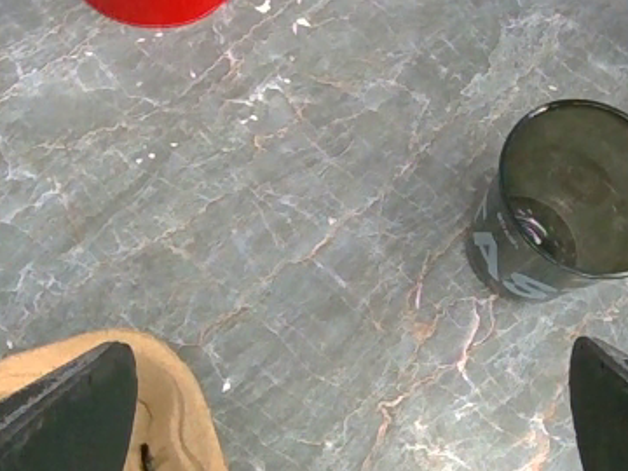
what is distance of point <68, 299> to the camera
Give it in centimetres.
38.5
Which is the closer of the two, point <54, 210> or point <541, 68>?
point <54, 210>
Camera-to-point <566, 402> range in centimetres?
39.5
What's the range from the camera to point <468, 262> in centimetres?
41.7
